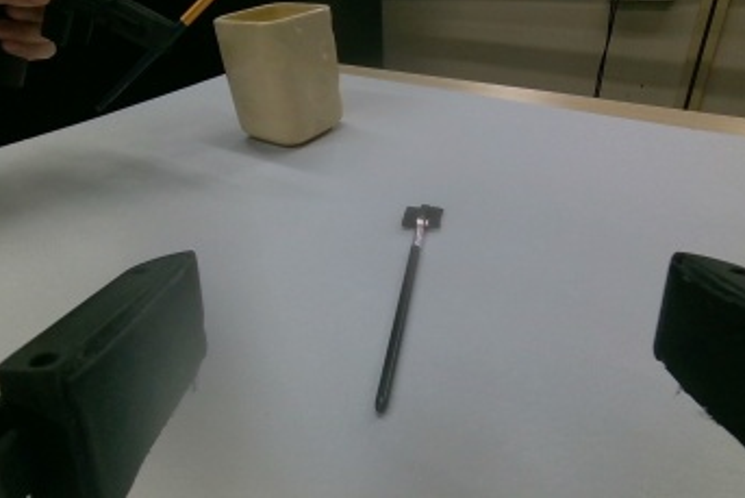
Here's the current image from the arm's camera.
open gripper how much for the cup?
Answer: The width across the cup works out to 98 mm.
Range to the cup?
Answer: Relative to the camera, the cup sits at a depth of 381 mm.
